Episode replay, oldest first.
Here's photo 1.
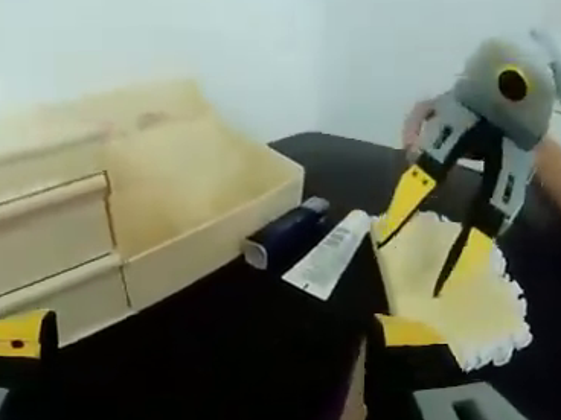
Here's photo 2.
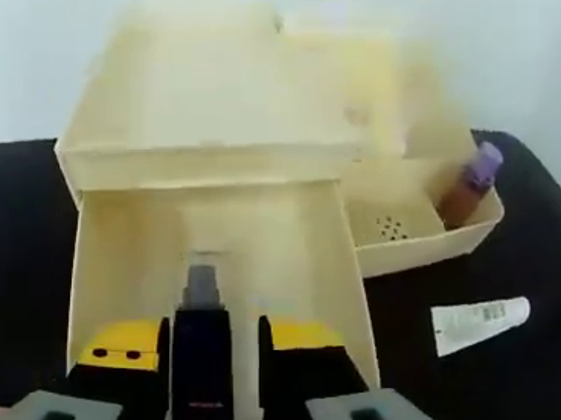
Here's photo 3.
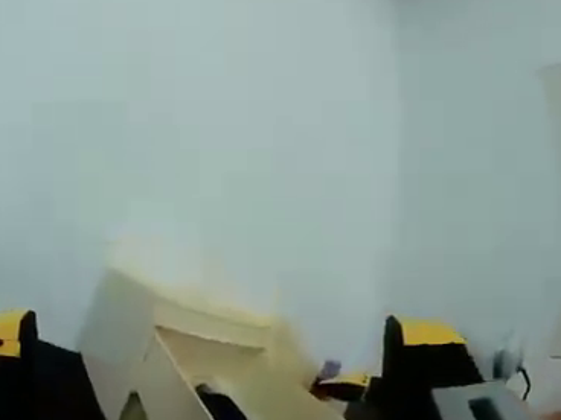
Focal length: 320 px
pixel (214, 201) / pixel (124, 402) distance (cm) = 35
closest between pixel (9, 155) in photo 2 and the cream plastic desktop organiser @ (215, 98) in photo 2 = cream plastic desktop organiser @ (215, 98) in photo 2
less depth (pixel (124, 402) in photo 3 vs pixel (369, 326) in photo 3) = pixel (124, 402) in photo 3
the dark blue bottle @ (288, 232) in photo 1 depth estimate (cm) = 31
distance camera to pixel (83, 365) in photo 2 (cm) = 7
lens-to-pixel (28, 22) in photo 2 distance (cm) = 20
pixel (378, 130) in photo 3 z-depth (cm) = 87
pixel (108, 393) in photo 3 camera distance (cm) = 25
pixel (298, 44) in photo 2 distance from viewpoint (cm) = 24
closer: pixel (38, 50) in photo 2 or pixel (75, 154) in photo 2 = pixel (75, 154) in photo 2
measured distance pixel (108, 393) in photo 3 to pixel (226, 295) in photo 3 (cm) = 30
